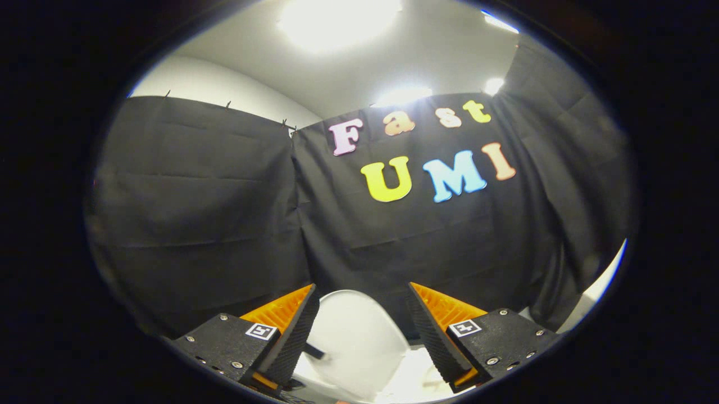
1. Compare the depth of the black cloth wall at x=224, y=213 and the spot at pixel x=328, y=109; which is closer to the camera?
black cloth wall at x=224, y=213
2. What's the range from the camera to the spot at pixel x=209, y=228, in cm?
65.7
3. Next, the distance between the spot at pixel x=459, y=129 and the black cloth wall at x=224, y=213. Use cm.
173.7
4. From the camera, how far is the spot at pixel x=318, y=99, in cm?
274.5
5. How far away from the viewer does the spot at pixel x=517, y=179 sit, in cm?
97.0
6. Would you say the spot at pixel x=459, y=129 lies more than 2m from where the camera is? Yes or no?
no
